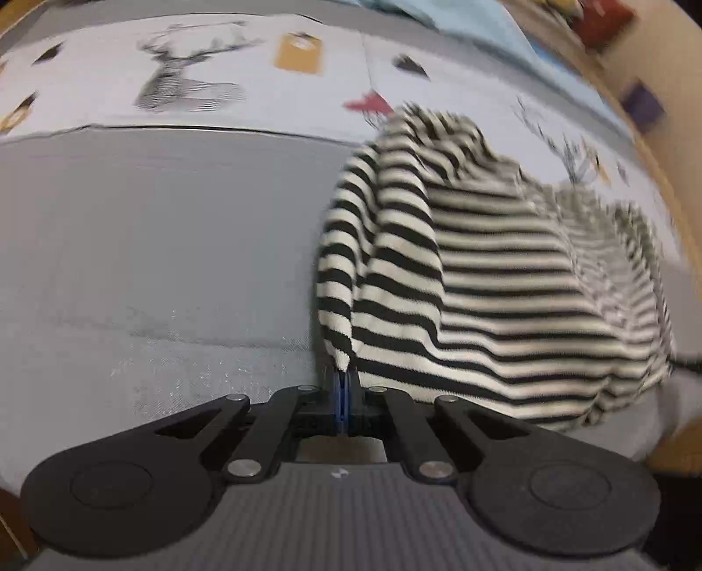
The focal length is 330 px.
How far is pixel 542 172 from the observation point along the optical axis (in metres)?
0.421

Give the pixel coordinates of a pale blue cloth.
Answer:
[482, 26]

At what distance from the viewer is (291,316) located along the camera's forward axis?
24.3 centimetres

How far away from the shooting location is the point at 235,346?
0.224 m

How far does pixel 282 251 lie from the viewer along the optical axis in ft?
0.852

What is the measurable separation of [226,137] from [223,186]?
6.6cm

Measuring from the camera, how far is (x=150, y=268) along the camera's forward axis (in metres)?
0.224

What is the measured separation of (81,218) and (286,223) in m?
0.194

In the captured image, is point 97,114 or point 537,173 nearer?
point 97,114

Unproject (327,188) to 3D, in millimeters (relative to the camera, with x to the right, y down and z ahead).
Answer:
(-18, -100, 293)

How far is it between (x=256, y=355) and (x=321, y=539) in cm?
19.2

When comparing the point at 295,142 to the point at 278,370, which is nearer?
the point at 278,370

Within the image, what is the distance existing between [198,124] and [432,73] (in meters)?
0.390

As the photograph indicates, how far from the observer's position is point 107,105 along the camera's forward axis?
0.262m

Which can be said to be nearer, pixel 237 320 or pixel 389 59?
pixel 237 320

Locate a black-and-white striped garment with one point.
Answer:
(482,281)

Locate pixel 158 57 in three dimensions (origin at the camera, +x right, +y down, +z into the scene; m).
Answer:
(-0.261, -0.331, 0.308)

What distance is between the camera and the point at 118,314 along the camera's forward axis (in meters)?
0.205

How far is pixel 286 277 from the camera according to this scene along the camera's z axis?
0.253m
